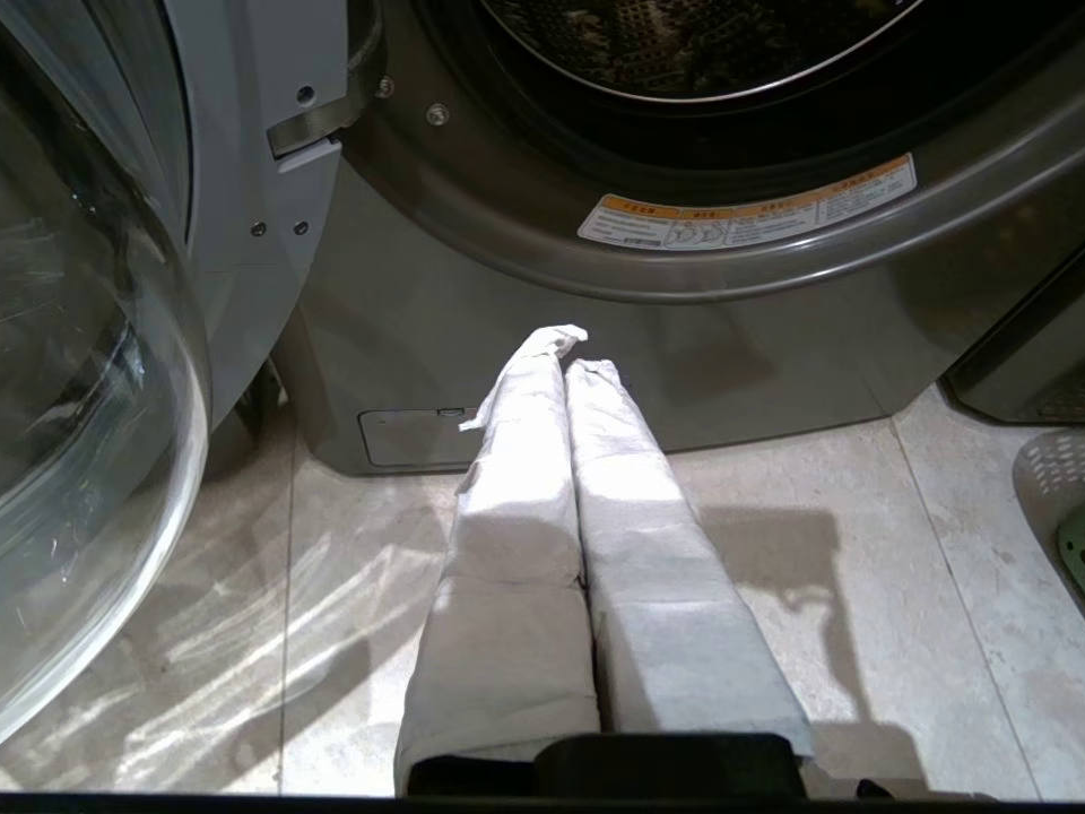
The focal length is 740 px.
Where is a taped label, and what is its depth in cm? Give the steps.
Pixel: (636, 224)
Edge pixels: (578, 233), (916, 188)
Size in pixels = √((916 - 578)² + (233 - 188)²) = 341 px
Real size ≈ 24.5 cm
Distance from the camera = focal length × real size / size in pixels = 740 × 24.5 / 341 = 53.2 cm
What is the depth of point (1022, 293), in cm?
62.0
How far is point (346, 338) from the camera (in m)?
0.540
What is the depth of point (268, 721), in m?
0.643
